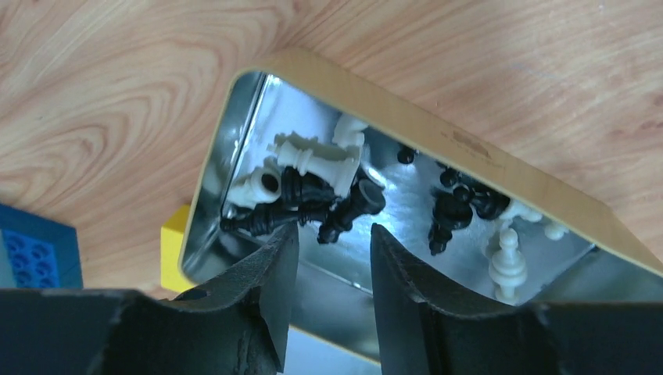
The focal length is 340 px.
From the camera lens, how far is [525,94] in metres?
0.15

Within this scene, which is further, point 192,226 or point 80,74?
point 80,74

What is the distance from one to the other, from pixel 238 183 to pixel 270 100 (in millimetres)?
49

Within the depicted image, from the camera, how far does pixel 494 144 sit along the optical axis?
161 millimetres

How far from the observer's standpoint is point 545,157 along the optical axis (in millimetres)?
160

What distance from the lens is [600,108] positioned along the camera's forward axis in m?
0.15

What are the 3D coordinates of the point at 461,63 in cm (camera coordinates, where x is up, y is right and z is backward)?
(5.5, 5.4, -14.5)

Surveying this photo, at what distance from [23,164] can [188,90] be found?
13.2 cm

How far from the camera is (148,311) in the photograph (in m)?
0.04

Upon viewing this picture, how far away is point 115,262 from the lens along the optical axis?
242 millimetres

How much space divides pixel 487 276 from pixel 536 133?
88 millimetres

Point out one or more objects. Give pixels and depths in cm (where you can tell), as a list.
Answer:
- blue block [31,250]: 21.7 cm
- yellow block [174,250]

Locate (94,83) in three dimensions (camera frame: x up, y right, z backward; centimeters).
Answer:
(5.6, -12.8, -17.5)

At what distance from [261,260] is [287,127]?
9.0 cm

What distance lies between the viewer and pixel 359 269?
21.0 cm

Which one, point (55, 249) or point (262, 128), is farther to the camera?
point (55, 249)

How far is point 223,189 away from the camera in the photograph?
0.618ft

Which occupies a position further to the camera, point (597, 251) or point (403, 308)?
point (597, 251)
